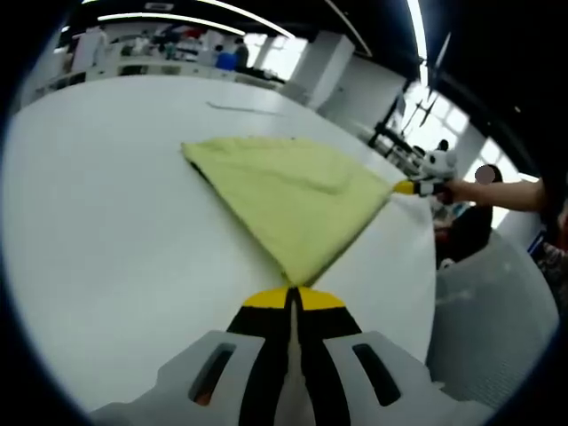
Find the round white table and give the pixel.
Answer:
(106, 231)

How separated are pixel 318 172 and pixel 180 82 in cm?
67.8

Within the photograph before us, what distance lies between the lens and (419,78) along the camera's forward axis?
298.1cm

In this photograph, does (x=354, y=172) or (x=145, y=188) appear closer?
(x=145, y=188)

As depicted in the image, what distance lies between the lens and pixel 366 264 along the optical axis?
7.09 inches

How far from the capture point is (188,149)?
19.4 cm

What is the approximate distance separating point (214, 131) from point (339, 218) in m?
0.23

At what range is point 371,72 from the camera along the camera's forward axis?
3635 mm

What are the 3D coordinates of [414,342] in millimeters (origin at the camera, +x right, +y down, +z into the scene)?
(121, 131, 119)

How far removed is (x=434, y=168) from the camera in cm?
34.6

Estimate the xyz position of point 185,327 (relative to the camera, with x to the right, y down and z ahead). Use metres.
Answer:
(-0.059, 0.066, 0.076)

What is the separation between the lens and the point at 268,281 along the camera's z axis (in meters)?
0.12

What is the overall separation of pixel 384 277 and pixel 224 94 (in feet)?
2.20

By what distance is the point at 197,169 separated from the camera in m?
0.18

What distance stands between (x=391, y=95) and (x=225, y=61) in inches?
152.65

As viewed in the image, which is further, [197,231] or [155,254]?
[197,231]

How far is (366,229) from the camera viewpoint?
0.23 meters

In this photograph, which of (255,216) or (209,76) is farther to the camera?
(209,76)
